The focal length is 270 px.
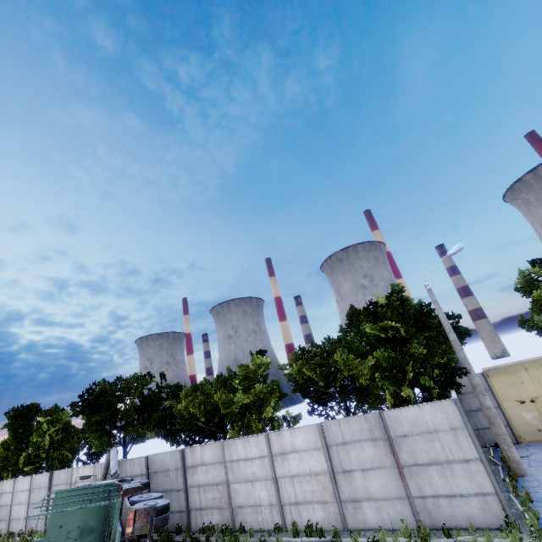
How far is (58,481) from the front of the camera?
67.1 feet

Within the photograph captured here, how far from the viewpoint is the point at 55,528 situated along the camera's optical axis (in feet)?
37.9

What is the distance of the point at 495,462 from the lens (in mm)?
12938

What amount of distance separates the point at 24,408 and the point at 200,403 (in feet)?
93.8

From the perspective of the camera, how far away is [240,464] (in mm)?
13297

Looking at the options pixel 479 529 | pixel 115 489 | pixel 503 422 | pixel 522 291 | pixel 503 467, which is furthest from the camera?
pixel 522 291

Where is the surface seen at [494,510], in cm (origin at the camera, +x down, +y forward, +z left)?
(764, 866, -715)

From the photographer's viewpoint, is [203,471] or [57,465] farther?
[57,465]

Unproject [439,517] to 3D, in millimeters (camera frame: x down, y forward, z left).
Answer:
(8433, 9258, -5772)

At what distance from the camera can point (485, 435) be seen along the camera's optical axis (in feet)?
50.6

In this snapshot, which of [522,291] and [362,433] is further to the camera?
[522,291]

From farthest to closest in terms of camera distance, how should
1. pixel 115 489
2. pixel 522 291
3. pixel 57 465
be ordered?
pixel 522 291, pixel 57 465, pixel 115 489

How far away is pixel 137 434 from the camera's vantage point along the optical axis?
76.4 feet

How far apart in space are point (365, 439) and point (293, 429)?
318 centimetres

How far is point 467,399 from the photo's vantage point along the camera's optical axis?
16219 mm

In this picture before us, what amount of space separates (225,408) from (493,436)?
615 inches

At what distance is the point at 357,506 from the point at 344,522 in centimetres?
80

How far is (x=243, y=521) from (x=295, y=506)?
2921 mm

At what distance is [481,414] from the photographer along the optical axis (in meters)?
15.7

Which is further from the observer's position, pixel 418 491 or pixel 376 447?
pixel 376 447

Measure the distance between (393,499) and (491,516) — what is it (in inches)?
116

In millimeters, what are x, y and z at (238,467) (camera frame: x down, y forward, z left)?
(9625, 13305, 1601)

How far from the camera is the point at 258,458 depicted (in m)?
12.9
